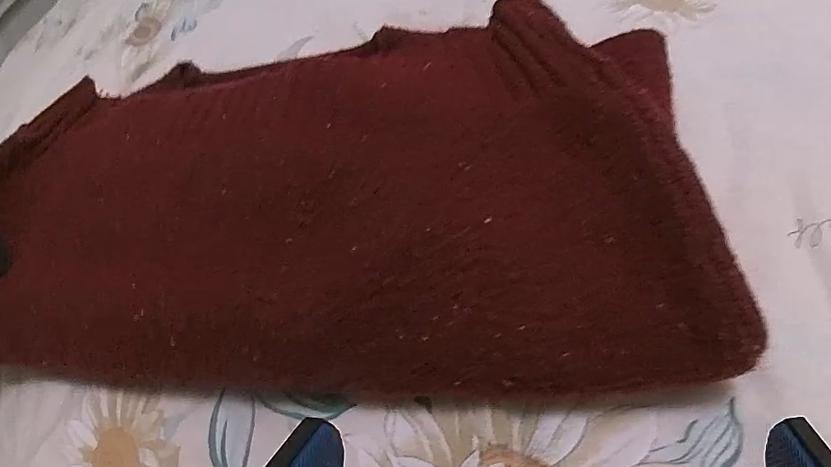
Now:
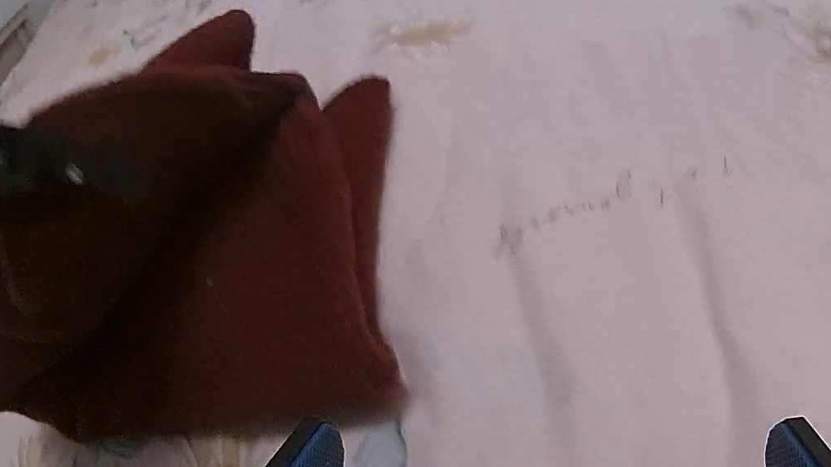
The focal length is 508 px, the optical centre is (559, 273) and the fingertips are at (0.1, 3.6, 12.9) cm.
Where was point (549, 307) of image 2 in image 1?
out of view
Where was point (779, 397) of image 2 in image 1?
out of view
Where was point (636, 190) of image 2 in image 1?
out of view
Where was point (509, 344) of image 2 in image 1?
[821, 333]
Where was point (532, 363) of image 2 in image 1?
out of view
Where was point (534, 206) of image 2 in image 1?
[825, 206]
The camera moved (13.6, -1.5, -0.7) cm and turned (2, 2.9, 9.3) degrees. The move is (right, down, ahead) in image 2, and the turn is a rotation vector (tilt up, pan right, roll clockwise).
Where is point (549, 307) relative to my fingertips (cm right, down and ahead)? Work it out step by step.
In image 1: out of view, so can't triangulate
Depth ≈ 22.8 cm
Right of the camera = (x - centre x) · depth / focal length = (549 - 559) · 22.8 / 508 = -0.4 cm
Down from the camera = (y - centre y) · depth / focal length = (307 - 273) · 22.8 / 508 = 1.5 cm
Offset = (right, down, depth) - fingertips = (-0.4, 1.5, 22.8) - (0.1, 3.6, 12.9) = (-0.5, -2.1, 9.9) cm
If I closed now, would that point be between the fingertips? no
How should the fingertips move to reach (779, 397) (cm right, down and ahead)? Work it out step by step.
In image 1: out of view, so can't triangulate
Depth ≈ 20.0 cm
Right of the camera ≈ 9.5 cm
Down from the camera ≈ 5.3 cm
Offset = (right, down, depth) - fingertips = (9.5, 5.3, 20.0) - (0.1, 3.6, 12.9) = (9.4, 1.7, 7.1) cm
If I closed now, would that point be between the fingertips? no
